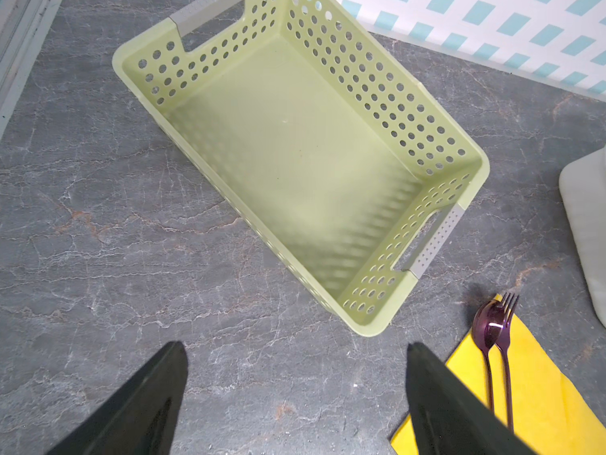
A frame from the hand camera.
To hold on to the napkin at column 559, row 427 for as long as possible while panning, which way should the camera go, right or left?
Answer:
Right.
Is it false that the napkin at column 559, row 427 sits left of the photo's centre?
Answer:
Yes.
